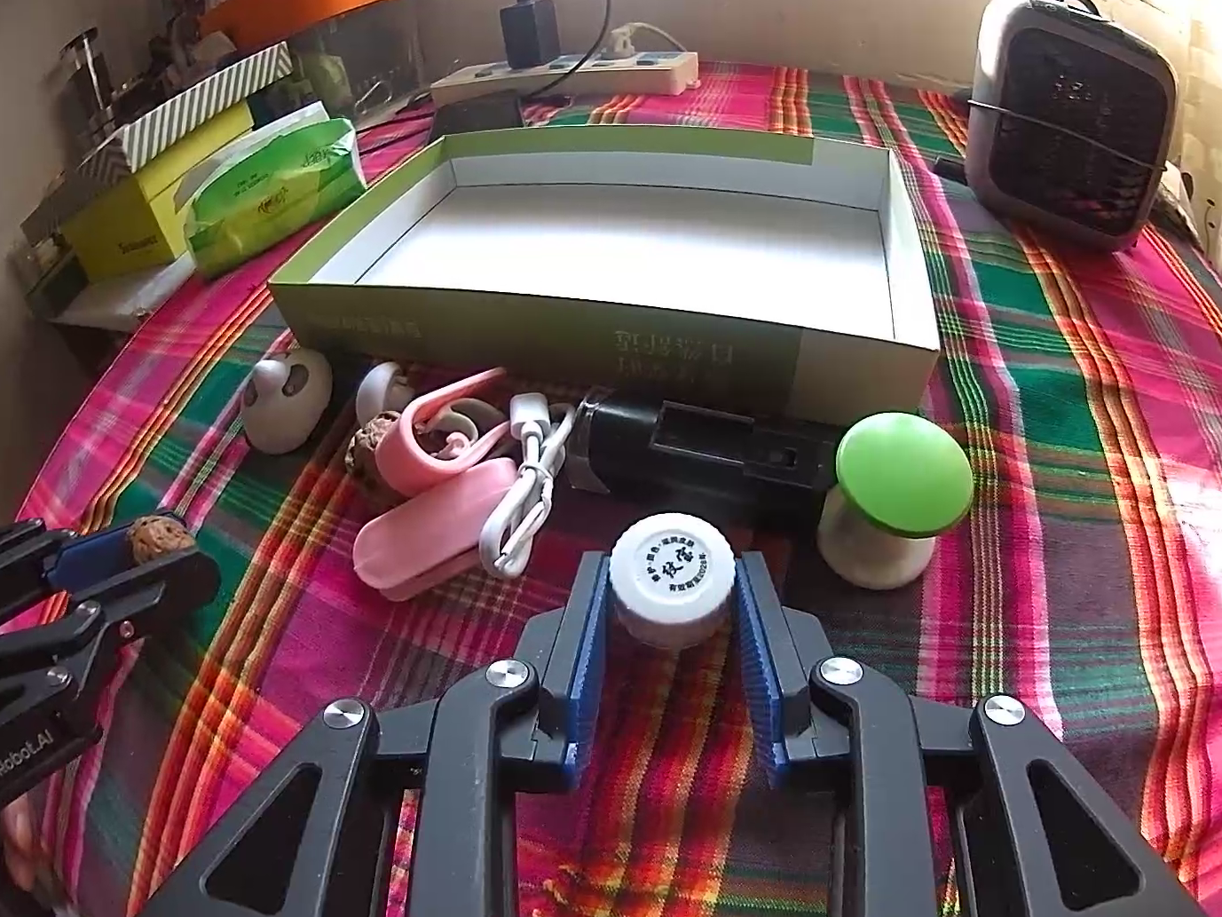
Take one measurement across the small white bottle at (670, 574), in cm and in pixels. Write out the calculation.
True span ≈ 2.9 cm
Endpoints: (655, 647), (684, 514)
Span in pixels = sqrt((684 - 655)^2 + (647 - 514)^2) = 136 px
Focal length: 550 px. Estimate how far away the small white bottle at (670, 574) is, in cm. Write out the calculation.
Depth = focal length * true span / span in pixels = 550 * 2.9 / 136 = 11.7 cm
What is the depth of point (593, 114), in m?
0.35
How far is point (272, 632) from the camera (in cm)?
12.0
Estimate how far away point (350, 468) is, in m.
0.13
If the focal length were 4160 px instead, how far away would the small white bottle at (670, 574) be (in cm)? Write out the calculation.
Depth = focal length * true span / span in pixels = 4160 * 2.9 / 136 = 88.7 cm
